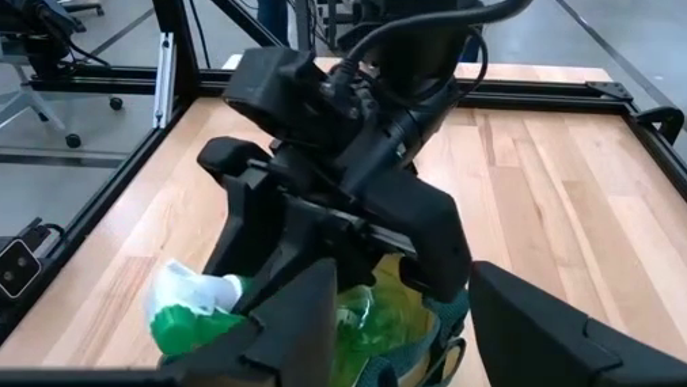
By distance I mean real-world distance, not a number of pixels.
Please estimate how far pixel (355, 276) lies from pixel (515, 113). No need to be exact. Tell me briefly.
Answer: Approximately 57 cm.
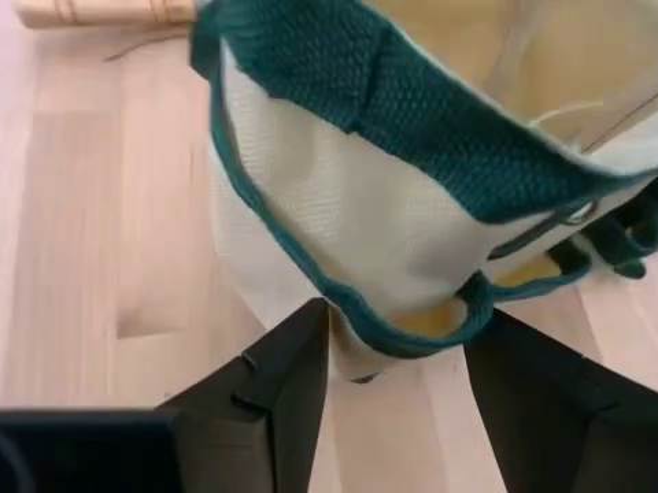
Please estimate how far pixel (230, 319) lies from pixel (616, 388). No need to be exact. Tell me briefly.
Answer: Approximately 18 cm.
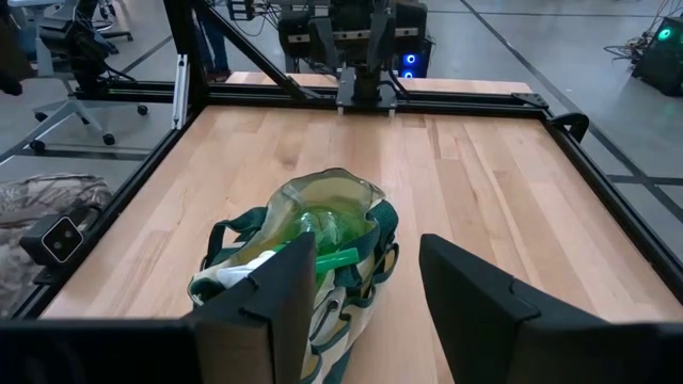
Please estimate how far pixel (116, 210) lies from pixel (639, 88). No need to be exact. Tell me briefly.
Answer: Approximately 383 cm.
